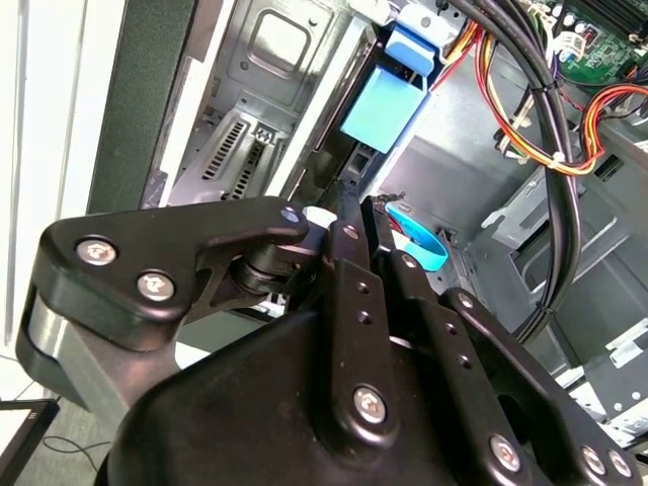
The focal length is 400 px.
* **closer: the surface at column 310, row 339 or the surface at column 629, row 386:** the surface at column 310, row 339
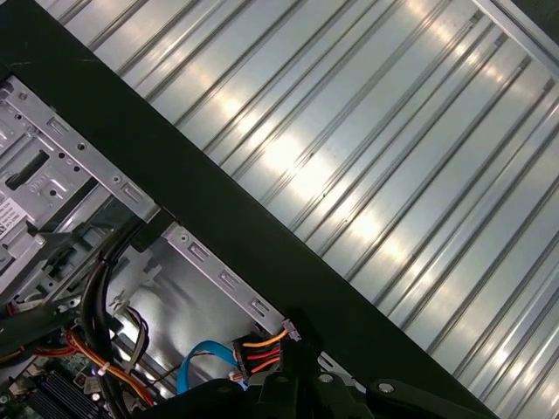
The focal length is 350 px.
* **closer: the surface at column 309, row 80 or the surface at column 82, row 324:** the surface at column 82, row 324
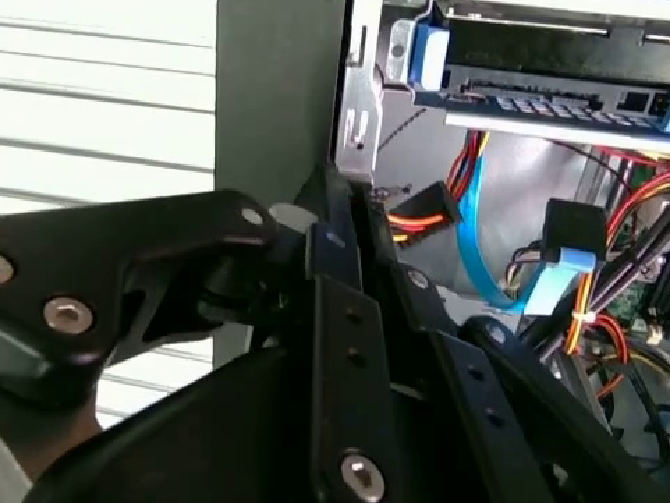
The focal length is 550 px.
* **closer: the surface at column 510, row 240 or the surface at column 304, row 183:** the surface at column 304, row 183
